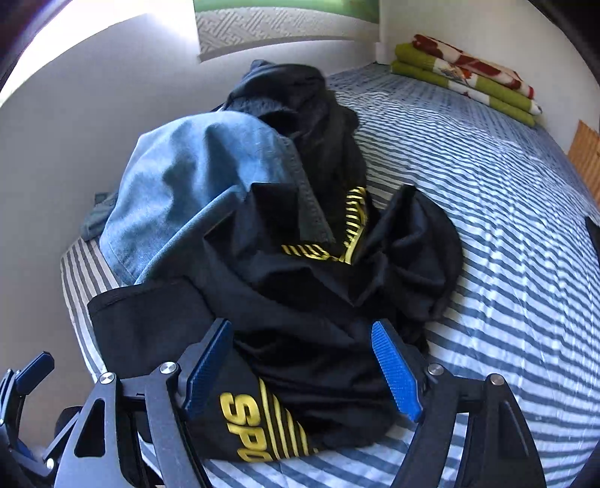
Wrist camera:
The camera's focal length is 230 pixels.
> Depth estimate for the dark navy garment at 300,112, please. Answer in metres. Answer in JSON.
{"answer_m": 0.214}
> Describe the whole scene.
A pile of clothes, including black items with yellow markings and a blue denim piece, lies on a surface covered with a blue and white striped sheet. Folded green, red and white fabric is stacked at the far end near a pale wall. Black gripper fingers with blue pads reach in from the bottom of the view.
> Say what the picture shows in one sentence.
A gripper with blue-padded fingers is in front of a heap of dark and denim clothes on a striped sheet.
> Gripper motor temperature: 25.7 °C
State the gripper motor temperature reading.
25.7 °C
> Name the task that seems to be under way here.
Picking up or sorting clothes
